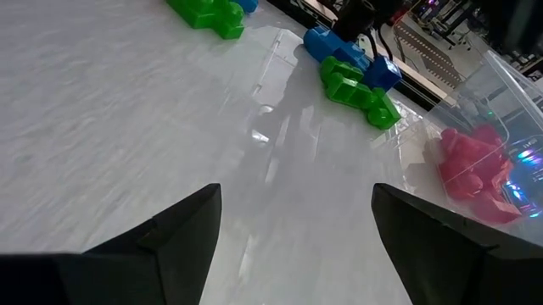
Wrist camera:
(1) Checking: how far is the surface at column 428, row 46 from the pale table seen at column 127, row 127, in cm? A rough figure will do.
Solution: 527
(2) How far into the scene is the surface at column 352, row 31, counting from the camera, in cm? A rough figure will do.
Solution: 51
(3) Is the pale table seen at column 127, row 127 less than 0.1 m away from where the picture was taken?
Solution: no
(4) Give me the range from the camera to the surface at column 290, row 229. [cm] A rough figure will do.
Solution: 25
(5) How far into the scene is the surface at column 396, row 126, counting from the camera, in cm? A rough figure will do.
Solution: 48
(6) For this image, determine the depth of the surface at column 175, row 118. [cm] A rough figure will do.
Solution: 26
